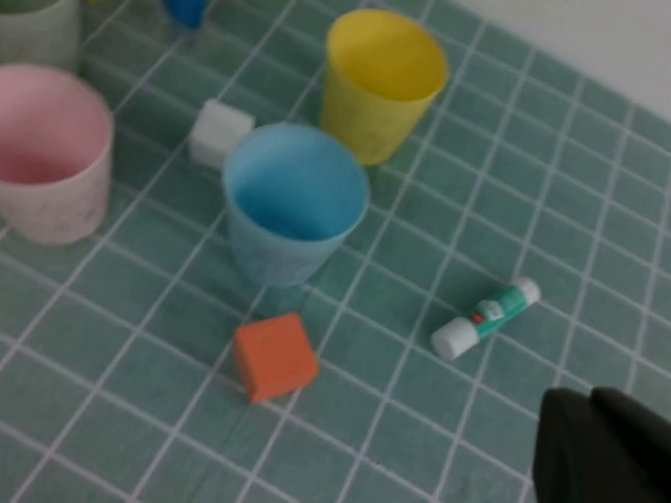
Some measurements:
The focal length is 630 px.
Seen from the camera, the point at column 146, row 111 lies at a depth of 45.9 centimeters.
The point at column 314, row 389 has a depth from the camera of 40.3 centimeters.
The camera's distance to the point at column 199, row 115 comes out to 42.6 centimeters.
